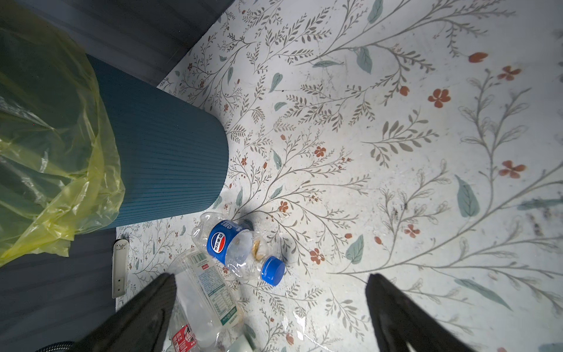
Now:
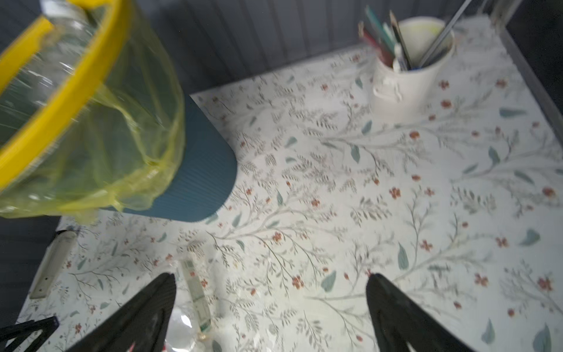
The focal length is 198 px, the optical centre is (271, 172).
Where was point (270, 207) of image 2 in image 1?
[269, 173]
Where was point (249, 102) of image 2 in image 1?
[221, 51]
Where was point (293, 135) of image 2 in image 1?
[277, 70]
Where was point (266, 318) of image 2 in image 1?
[290, 300]
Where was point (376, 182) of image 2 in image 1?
[405, 92]
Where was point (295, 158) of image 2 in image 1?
[285, 101]
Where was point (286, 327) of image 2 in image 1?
[313, 309]
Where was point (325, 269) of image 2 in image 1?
[348, 235]
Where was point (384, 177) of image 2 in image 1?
[417, 78]
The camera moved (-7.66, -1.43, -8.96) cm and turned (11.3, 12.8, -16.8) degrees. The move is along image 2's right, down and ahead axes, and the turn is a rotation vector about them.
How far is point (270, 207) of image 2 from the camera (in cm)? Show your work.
In image 1: (269, 173)
Lens distortion: small
Corrected for the turn = (269, 173) rotated by (-11.3, -12.8, 16.8) degrees = (218, 205)
Disparity in x = 218 - 270 = -52 px
Pixels from centre = 218 - 271 = -53 px
Depth = (focal length × move right - pixels from centre × move ahead) / disparity = (198 × (-7.66) - (-53) × (-8.96)) / (-52) = (-1516.68 - 474.88) / (-52) = -1991.56 / (-52) = 38.3 cm
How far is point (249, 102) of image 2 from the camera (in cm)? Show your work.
In image 1: (221, 51)
Lens distortion: small, but non-square pixels can throw off triangulation
Estimated depth ≈ 50.9 cm
